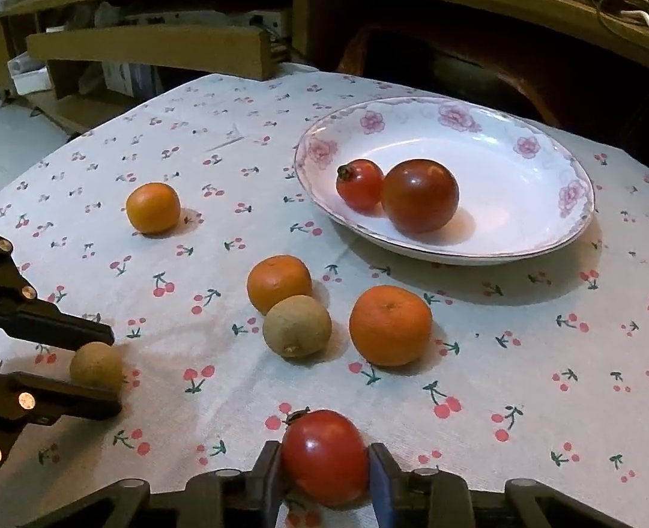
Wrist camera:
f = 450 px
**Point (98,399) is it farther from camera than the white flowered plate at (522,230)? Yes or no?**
No

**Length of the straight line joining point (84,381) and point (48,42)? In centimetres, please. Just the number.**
82.9

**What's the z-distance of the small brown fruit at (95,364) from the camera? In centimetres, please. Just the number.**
17.0

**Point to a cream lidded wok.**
Cream lidded wok not found

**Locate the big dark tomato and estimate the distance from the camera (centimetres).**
(419,196), 22.1 centimeters

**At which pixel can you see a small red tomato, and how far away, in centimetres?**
(360,184), 24.3 centimeters

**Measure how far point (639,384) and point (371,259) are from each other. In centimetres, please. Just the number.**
15.6

